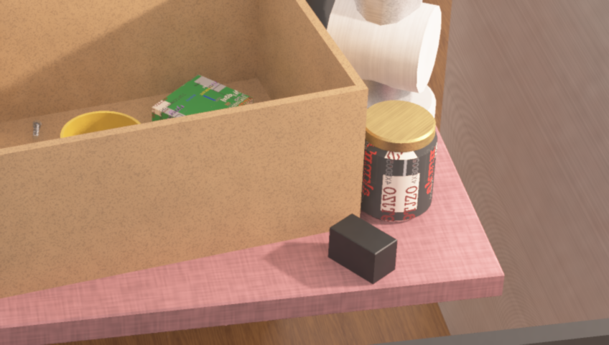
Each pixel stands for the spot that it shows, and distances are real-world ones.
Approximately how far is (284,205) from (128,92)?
0.303 metres

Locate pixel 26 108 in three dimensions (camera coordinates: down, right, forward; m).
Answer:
(-0.071, -0.306, 2.096)

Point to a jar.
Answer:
[398,161]

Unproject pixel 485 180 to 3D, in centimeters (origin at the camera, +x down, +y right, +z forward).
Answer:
(1.3, 28.3, 297.6)

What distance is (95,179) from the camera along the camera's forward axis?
5.961 ft

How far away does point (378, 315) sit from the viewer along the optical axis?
10.865 feet

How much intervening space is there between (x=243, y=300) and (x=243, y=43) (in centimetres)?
39.1

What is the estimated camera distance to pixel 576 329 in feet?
5.077

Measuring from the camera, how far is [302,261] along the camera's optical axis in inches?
75.68

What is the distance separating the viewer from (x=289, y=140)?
1.875 m

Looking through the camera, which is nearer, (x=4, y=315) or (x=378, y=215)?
(x=4, y=315)

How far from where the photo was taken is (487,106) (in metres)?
2.931

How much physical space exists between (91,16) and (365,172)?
0.354 m

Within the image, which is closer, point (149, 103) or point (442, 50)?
point (149, 103)

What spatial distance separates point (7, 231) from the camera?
1.815m

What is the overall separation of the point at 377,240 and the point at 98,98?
410 millimetres

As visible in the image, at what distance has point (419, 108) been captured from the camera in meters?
1.967

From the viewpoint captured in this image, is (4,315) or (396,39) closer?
(4,315)
